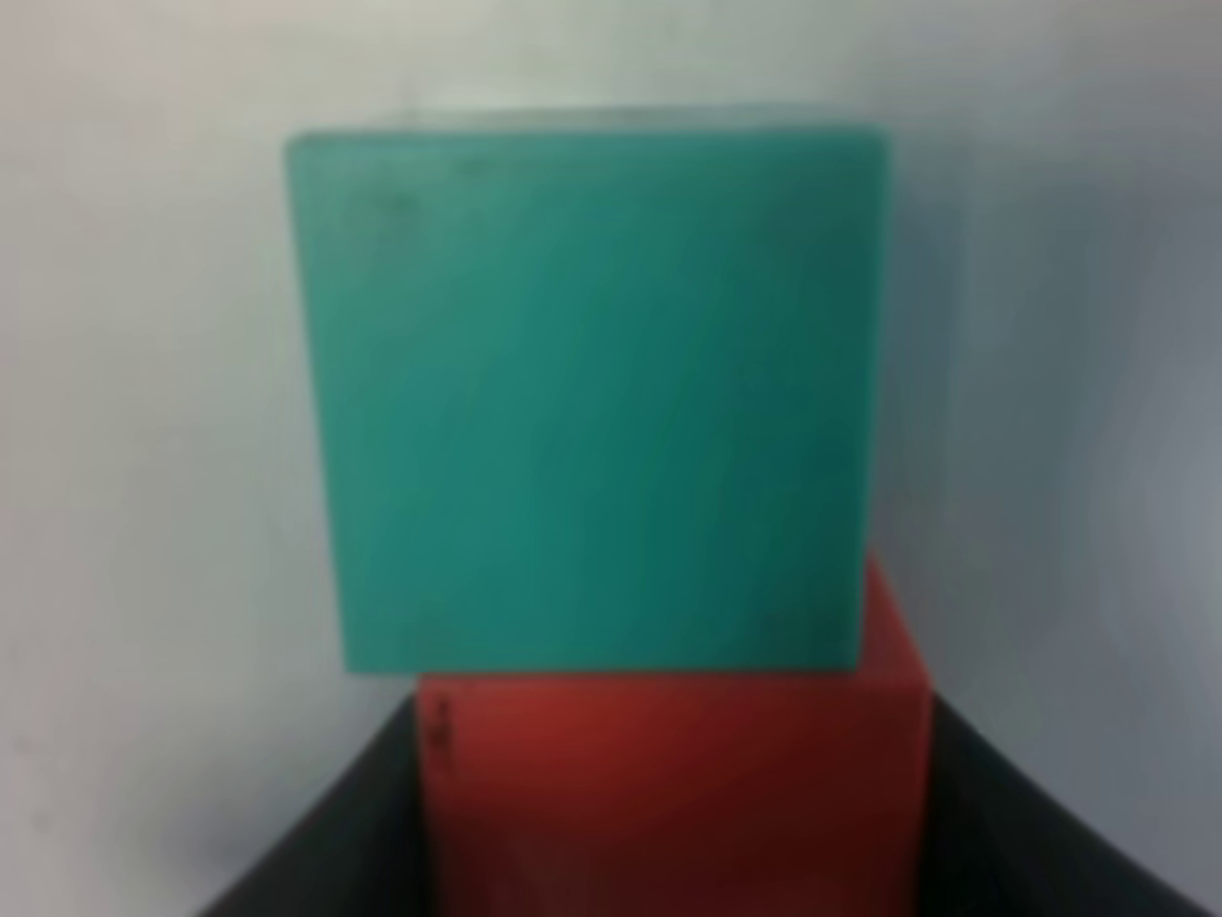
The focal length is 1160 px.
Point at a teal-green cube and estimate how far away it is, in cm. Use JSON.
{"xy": [594, 392], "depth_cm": 8.2}
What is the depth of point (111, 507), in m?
0.124
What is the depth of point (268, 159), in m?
0.114
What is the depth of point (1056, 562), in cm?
12.8
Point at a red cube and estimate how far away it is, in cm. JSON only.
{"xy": [669, 791], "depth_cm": 9.5}
